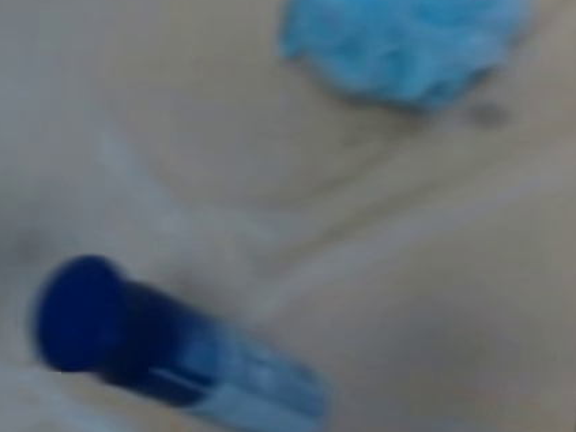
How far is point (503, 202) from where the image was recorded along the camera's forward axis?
45.2 cm

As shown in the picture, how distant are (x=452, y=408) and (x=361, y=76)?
18.1cm

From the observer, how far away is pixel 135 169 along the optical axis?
60.0 centimetres

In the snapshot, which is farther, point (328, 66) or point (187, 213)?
point (187, 213)

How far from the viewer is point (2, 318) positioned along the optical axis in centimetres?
60.2

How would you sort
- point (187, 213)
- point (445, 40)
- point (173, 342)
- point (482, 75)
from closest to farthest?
point (173, 342) < point (445, 40) < point (482, 75) < point (187, 213)

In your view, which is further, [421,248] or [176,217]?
[176,217]

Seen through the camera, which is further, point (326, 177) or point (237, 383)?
point (326, 177)

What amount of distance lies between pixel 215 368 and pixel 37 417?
232mm

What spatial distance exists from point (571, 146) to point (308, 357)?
18.5cm

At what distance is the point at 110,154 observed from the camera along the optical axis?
618mm

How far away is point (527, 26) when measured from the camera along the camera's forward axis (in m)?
0.495

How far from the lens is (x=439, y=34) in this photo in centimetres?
42.4

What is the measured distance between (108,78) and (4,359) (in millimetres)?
224

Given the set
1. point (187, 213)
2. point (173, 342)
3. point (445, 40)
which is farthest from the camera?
point (187, 213)

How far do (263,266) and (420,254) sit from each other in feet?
0.334

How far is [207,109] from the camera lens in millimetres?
591

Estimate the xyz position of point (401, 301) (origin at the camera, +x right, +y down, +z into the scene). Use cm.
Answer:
(6.2, 4.7, 45.6)

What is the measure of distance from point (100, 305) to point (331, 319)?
0.589 feet

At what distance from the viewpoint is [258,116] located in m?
0.566

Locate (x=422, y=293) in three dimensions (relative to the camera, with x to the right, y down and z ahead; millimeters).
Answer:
(74, 42, 451)

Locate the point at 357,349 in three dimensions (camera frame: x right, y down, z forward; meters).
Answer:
(0.038, 0.073, 0.456)

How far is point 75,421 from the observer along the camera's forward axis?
20.87 inches
